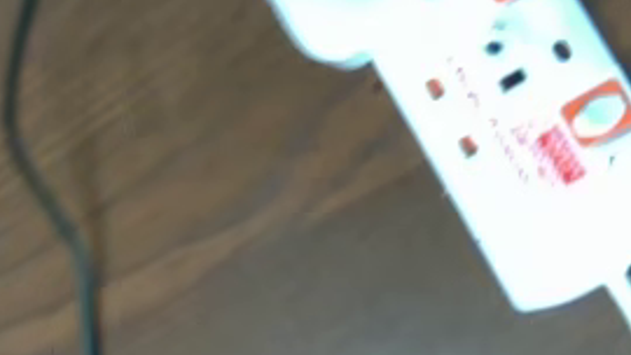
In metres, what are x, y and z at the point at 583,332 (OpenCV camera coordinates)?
(0.095, 0.056, 0.272)

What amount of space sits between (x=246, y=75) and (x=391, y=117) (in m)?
0.06

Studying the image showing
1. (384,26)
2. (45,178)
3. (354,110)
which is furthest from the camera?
(45,178)

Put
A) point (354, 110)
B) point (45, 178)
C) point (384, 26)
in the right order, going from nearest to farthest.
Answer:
point (384, 26) → point (354, 110) → point (45, 178)

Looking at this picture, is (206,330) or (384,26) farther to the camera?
(206,330)

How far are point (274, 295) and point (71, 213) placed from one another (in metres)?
0.10

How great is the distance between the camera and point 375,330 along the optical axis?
0.957 ft

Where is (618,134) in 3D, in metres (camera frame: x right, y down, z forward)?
(0.095, -0.013, 0.248)

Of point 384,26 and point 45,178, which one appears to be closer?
point 384,26

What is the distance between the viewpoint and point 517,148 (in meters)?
0.25

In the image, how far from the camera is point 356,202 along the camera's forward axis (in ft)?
0.96

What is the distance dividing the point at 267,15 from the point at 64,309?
0.15 meters

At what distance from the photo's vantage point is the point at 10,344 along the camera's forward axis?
336mm

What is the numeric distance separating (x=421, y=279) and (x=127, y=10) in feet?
0.54

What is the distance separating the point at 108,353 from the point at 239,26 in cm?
15.0

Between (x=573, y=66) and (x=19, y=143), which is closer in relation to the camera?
(x=573, y=66)

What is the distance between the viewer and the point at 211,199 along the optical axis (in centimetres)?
31.0

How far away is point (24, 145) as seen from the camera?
333 mm

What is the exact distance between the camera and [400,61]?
0.26 m

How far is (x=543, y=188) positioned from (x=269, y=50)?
0.386ft

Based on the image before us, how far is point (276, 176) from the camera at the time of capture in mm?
302

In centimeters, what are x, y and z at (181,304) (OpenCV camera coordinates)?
(-5.7, 5.4, 31.4)

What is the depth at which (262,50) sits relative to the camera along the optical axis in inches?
11.96
